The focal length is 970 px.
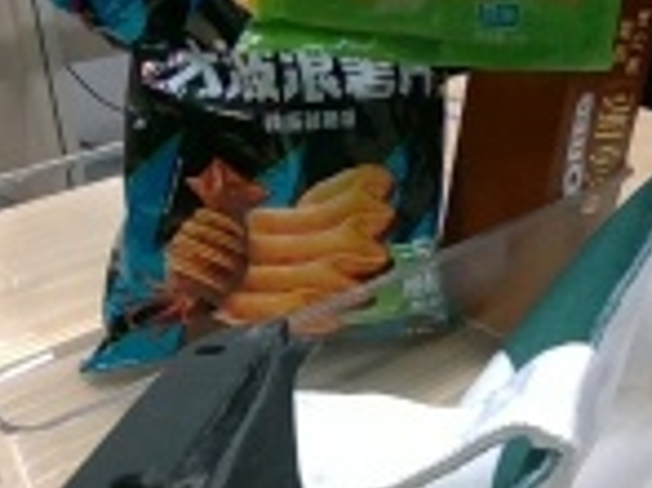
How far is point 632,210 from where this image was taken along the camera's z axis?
0.721ft

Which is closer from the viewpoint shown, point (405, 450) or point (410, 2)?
point (405, 450)

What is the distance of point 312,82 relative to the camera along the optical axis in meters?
0.340

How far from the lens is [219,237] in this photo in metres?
0.358

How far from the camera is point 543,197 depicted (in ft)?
1.180

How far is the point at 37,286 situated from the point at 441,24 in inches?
10.06

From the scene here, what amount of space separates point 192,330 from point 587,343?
0.225 meters

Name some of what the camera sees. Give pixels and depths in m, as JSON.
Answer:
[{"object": "brown carton", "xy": [556, 117], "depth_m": 0.348}]

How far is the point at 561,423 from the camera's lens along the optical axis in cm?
15.3

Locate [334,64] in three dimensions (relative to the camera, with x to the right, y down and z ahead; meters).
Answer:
(0.005, -0.061, 0.342)

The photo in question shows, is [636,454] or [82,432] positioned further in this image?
[636,454]

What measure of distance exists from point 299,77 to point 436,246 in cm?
9.0

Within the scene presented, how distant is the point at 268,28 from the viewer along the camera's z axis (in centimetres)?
30.0

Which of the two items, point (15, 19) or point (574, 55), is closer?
point (574, 55)

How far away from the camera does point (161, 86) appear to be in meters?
0.350

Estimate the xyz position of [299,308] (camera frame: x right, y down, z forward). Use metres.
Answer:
(-0.008, 0.024, 0.361)

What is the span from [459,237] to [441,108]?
0.056 meters

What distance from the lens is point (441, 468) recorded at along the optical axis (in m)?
0.170
